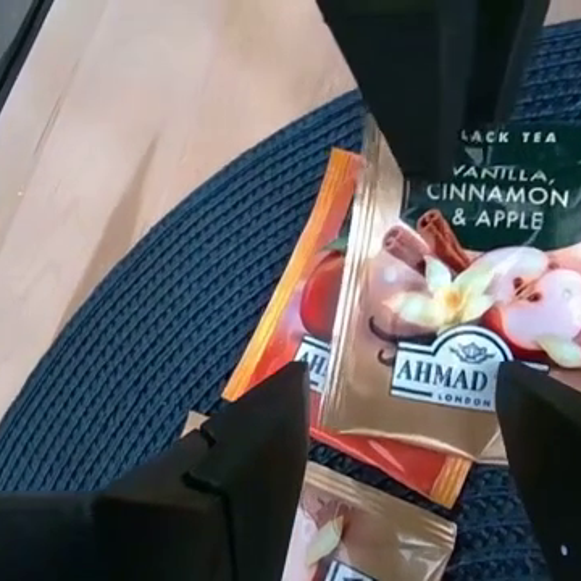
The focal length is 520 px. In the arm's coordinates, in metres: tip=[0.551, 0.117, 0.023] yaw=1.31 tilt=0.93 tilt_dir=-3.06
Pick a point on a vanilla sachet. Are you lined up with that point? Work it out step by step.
Vanilla sachet: pixel (493, 299)
Going straight down, the gripper lands at: (426, 391)
Offset right in the picture ≈ 0.017 m
Offset up in the picture ≈ 0.018 m
Picture right, in the arm's axes = (cos(yaw), sin(yaw)) = (cos(1.31), sin(1.31)) = (0.258, 0.966)
Picture up, in the arm's axes = (-sin(yaw), cos(yaw)) = (-0.966, 0.258)
Move = offset right · picture right + offset up · picture up = 0.017 · (0.258, 0.966) + 0.018 · (-0.966, 0.258) = (-0.013, 0.021) m
Goal = tip + move = (0.551, 0.117) + (-0.013, 0.021) = (0.538, 0.138) m
Length of the move = √((-0.013)² + 0.021²) = 0.025 m
Lined up (within 0.02 m)? 0.025 ≥ 0.02, so no
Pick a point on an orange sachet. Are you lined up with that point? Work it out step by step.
Orange sachet: pixel (305, 315)
Going straight down, the gripper lands at: (426, 391)
Offset right in the picture ≈ -0.031 m
Offset up in the picture ≈ 0.024 m
Picture right, in the arm's axes = (cos(yaw), sin(yaw)) = (cos(1.31), sin(1.31)) = (0.258, 0.966)
Picture up, in the arm's axes = (-sin(yaw), cos(yaw)) = (-0.966, 0.258)
Move = offset right · picture right + offset up · picture up = -0.031 · (0.258, 0.966) + 0.024 · (-0.966, 0.258) = (-0.031, -0.024) m
Goal = tip + move = (0.551, 0.117) + (-0.031, -0.024) = (0.520, 0.093) m
Length of the move = √((-0.031)² + (-0.024)²) = 0.039 m
Lined up (within 0.02 m)? 0.039 ≥ 0.02, so no
